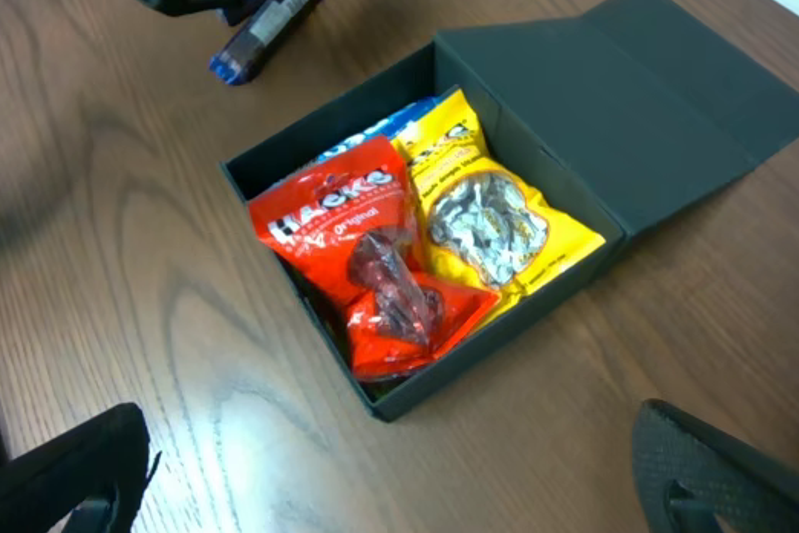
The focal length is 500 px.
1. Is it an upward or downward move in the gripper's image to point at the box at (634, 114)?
up
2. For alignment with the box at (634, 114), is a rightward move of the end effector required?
yes
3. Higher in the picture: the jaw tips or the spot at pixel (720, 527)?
the jaw tips
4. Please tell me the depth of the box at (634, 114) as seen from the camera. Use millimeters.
374 mm
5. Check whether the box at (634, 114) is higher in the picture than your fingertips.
yes
